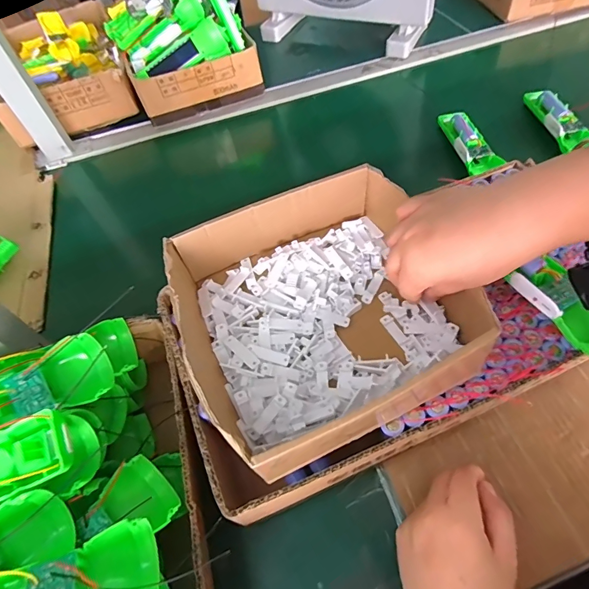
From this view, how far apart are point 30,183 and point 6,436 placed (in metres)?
0.511

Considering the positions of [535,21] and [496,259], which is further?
[535,21]

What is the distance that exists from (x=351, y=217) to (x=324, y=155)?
66.8cm

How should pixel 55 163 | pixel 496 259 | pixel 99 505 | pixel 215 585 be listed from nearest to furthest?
pixel 496 259, pixel 99 505, pixel 215 585, pixel 55 163

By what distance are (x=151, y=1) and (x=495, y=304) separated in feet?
2.326

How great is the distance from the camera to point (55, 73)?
79.6 centimetres

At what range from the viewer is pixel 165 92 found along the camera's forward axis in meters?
0.657

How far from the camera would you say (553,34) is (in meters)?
0.859

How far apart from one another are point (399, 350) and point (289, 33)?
836 mm

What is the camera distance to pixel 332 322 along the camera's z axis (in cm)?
34.8

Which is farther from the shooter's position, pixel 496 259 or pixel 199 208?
pixel 199 208

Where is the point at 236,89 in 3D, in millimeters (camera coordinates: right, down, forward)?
(-99, -351, 693)

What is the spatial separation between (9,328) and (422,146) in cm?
85.0

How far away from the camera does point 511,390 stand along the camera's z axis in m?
0.311

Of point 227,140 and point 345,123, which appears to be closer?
point 227,140

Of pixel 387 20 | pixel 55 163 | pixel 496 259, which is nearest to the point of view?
pixel 496 259

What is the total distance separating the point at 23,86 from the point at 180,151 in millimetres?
252

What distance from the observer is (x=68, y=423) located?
294 millimetres

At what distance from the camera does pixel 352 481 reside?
1.165 feet

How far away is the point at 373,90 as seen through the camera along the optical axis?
2.824 ft

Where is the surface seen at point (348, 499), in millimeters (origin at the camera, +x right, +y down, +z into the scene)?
(47, 176, 349)

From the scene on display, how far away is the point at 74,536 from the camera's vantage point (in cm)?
27.9

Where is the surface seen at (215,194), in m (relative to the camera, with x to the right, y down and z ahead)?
(-0.170, -0.218, 0.890)
